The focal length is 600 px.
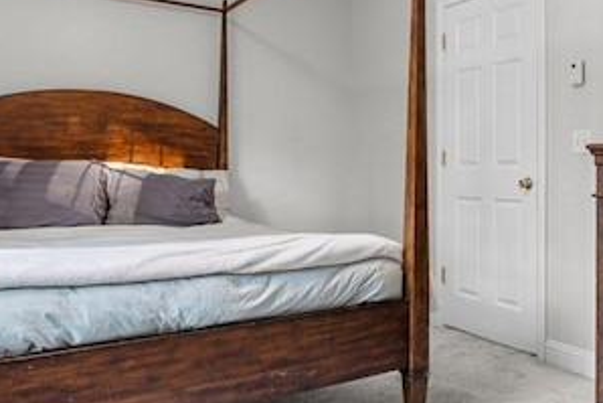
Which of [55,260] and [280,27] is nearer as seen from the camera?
[55,260]

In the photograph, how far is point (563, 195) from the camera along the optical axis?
2857mm

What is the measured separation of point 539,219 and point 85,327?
7.22 feet

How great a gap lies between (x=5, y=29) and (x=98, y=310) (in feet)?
8.10

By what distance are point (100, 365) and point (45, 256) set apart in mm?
324

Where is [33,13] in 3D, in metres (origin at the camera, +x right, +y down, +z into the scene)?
(-1.47, -1.07, 3.65)

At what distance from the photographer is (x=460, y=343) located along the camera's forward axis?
133 inches

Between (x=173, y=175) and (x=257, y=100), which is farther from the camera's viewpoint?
(x=257, y=100)

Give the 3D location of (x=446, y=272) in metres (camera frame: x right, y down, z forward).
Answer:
(0.93, 0.45, 3.75)

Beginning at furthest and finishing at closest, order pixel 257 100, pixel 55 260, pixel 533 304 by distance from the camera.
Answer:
pixel 257 100
pixel 533 304
pixel 55 260

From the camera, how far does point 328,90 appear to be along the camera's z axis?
4.55 metres

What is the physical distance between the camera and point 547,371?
2.84 metres

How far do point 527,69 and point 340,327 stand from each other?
1837 mm

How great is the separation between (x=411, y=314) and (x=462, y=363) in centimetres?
104

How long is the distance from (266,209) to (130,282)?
8.44ft

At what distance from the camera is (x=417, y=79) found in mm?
2103

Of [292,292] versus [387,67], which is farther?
[387,67]

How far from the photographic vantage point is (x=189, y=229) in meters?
3.09

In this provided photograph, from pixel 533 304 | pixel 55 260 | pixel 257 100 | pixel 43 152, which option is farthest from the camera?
pixel 257 100

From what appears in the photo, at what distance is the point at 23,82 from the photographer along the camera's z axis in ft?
11.9

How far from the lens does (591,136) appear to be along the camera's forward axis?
2.69 meters

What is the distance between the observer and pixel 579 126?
2754 mm

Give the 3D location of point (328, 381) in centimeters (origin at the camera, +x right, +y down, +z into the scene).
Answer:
(10, 59, 205)
